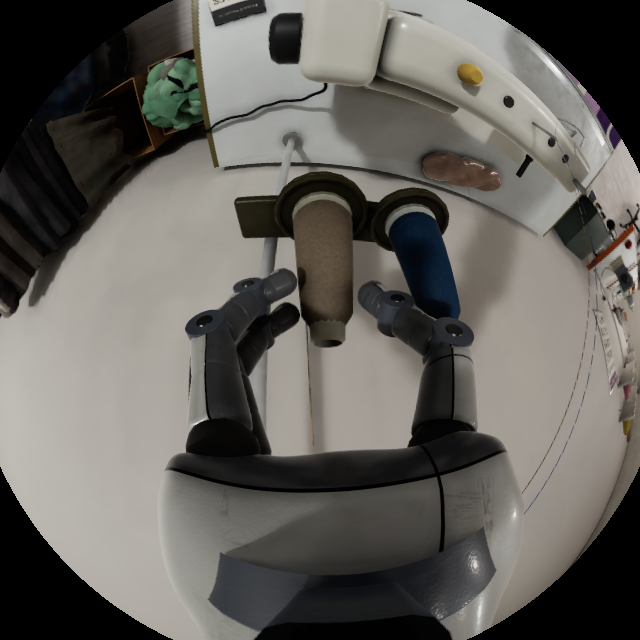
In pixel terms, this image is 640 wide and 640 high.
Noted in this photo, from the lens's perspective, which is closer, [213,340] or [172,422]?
[213,340]

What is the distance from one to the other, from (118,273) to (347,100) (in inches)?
21.55

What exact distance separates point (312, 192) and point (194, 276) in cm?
22.4

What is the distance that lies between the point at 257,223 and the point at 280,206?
3.7 cm

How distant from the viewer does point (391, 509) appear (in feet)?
0.066

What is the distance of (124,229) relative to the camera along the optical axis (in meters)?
0.309

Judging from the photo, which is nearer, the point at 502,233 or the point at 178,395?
the point at 178,395

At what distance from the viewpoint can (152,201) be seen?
34.8 centimetres

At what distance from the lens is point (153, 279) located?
26.6cm

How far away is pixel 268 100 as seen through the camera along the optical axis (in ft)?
0.790

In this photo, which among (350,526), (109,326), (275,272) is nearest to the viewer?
(350,526)

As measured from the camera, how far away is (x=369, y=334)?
0.263 meters

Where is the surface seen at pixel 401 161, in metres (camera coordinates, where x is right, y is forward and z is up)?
(0.191, 0.375, 0.372)

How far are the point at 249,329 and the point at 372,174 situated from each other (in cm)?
51.5

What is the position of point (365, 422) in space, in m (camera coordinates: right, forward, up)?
(0.052, 0.220, -0.118)

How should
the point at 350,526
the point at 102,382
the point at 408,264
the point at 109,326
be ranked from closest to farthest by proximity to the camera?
1. the point at 350,526
2. the point at 408,264
3. the point at 102,382
4. the point at 109,326

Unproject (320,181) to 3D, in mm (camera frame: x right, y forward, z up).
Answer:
(0, 137, 105)

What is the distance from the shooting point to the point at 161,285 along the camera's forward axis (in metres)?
0.264

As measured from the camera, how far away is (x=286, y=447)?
20.2 centimetres

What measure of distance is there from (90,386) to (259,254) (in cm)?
36.5

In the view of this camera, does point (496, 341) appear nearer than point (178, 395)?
No

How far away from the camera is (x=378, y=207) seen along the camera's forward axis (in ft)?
0.517

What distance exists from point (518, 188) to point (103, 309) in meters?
1.058
